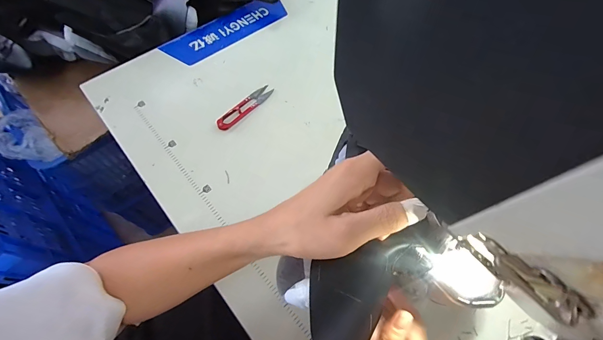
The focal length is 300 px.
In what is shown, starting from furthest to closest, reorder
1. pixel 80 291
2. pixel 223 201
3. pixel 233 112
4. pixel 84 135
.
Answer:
pixel 84 135, pixel 233 112, pixel 223 201, pixel 80 291

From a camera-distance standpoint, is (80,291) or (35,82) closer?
(80,291)

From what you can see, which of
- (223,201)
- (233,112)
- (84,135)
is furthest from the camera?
(84,135)

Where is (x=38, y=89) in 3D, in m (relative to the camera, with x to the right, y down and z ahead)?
(-0.597, -0.182, 0.686)

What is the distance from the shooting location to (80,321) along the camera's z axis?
0.239 meters

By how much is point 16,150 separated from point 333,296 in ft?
2.424

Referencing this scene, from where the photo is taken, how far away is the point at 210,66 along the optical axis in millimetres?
557

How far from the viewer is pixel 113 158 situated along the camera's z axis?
2.444ft

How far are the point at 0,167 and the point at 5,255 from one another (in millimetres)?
415

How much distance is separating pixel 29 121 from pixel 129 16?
13.67 inches

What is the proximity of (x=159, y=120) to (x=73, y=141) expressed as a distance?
263 mm

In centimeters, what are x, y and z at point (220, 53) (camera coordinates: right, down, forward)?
(-15.2, -21.9, 57.0)

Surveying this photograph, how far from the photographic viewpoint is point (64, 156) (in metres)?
0.643

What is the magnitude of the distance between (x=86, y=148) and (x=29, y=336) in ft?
1.839

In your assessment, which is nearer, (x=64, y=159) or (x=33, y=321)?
(x=33, y=321)

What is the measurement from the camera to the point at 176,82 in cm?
52.7

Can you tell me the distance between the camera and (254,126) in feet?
1.647

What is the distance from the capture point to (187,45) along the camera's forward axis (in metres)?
0.571

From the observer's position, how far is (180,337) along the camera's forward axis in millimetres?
457

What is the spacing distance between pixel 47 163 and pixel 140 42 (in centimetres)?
33.7

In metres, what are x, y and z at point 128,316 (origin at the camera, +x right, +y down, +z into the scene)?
(-0.173, 0.146, 0.303)

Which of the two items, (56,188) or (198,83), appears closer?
(198,83)

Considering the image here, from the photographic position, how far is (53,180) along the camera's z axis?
94.5cm
